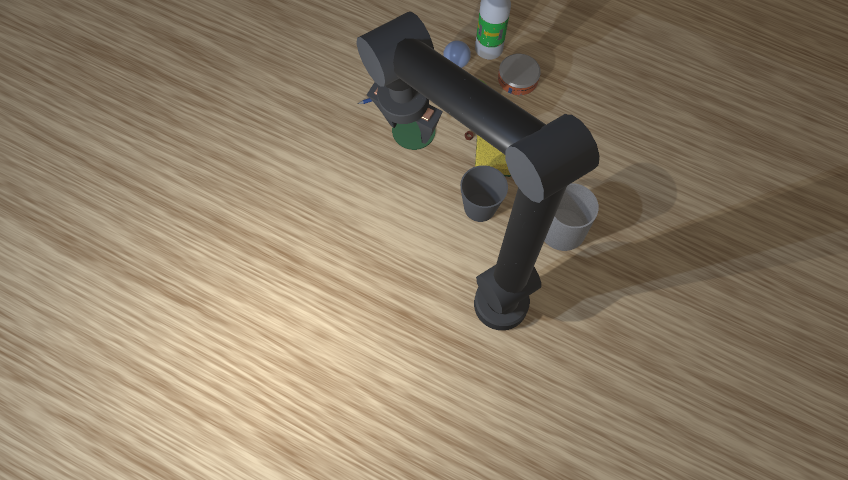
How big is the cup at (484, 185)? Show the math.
Physical size ≈ 9.9 cm
Edge pixels: (466, 213), (495, 169)
Apparent size = sqrt((495 - 466)^2 + (213 - 169)^2) = 53 px
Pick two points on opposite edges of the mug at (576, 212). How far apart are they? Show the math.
Physical size ≈ 12.4 cm
Edge pixels: (561, 250), (587, 188)
Apparent size = sqrt((587 - 561)^2 + (250 - 188)^2) = 67 px
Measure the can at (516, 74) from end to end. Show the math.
Physical size ≈ 8.4 cm
Edge pixels: (498, 74), (539, 74)
Apparent size = 539 - 498 = 41 px
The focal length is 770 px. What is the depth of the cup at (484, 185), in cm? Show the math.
Distance from the camera = focal length * physical size / apparent size = 770 * 9.9 / 53 = 143.8 cm
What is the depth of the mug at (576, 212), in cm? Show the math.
Distance from the camera = focal length * physical size / apparent size = 770 * 12.4 / 67 = 142.5 cm
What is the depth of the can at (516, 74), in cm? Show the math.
Distance from the camera = focal length * physical size / apparent size = 770 * 8.4 / 41 = 157.8 cm
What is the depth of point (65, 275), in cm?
142.1
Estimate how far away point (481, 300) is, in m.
1.381
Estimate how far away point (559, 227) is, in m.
1.379
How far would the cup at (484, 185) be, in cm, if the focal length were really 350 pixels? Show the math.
Distance from the camera = focal length * physical size / apparent size = 350 * 9.9 / 53 = 65.4 cm
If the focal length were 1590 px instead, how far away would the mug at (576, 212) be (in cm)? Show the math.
Distance from the camera = focal length * physical size / apparent size = 1590 * 12.4 / 67 = 294.3 cm
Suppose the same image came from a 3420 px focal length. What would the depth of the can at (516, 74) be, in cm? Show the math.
Distance from the camera = focal length * physical size / apparent size = 3420 * 8.4 / 41 = 700.7 cm
